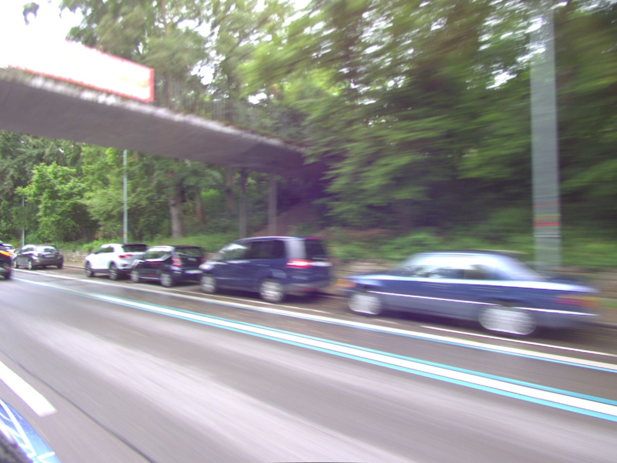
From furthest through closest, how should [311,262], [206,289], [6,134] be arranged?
[6,134] > [206,289] > [311,262]

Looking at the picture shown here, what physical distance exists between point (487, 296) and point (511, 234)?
5326 millimetres

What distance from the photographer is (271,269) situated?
10.0 meters

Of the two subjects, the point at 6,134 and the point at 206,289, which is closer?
the point at 206,289

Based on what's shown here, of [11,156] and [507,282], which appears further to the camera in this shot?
[11,156]

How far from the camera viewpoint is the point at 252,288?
10621 millimetres

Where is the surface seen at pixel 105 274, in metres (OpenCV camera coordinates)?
(-8.63, 1.80, 16.70)

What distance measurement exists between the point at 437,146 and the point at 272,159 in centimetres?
720

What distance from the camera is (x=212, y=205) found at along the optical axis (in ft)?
101

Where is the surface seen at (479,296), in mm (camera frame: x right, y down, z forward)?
(2934, 1093, 6523)

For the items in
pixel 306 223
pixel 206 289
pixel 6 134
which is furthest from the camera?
pixel 6 134

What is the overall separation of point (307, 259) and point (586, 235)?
7.71 metres

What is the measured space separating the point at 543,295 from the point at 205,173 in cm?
1824

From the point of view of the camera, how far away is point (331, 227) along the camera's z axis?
1772 centimetres

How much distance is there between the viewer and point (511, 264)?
6.37m

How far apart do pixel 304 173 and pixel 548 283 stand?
14616 mm

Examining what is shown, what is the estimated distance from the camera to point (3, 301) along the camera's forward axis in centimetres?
1047

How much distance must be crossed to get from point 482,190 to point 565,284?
1050 cm

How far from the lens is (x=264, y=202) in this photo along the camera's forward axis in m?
23.8

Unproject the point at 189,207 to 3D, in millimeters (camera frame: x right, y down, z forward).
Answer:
(-10130, -1985, 33040)

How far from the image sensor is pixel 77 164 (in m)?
33.5

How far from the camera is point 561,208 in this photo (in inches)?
497
